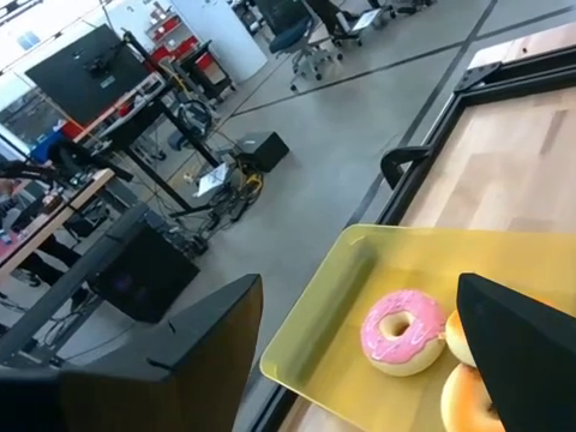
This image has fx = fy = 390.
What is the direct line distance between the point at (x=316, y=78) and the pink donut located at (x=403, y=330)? 15.0 ft.
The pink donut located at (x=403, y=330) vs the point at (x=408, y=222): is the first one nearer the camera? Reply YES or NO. YES.
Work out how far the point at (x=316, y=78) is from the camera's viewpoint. 15.0 ft.
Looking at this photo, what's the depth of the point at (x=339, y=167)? 8.9 ft.
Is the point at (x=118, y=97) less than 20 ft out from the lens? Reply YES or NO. YES.
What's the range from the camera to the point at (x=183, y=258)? 9.3 ft.
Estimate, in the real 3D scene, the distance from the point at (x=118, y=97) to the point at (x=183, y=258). 4.3 ft.
